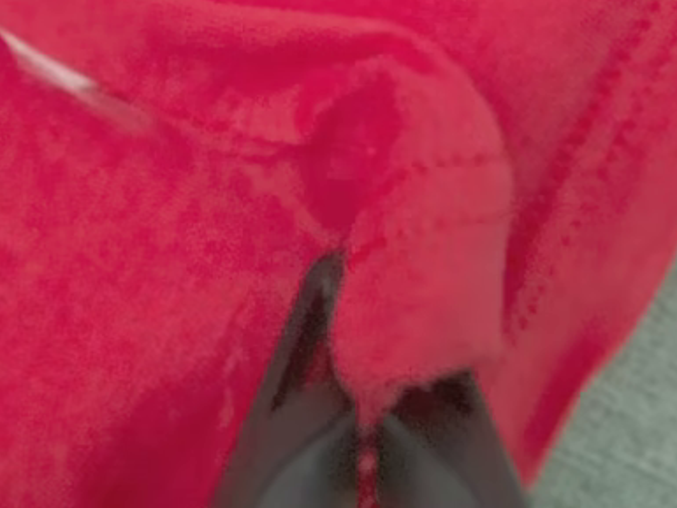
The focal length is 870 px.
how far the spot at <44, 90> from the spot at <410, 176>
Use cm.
4.6 cm

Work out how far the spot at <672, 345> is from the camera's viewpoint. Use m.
0.105 m

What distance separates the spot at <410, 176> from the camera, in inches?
3.7 in

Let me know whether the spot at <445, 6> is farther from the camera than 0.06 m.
yes

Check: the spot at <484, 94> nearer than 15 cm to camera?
yes

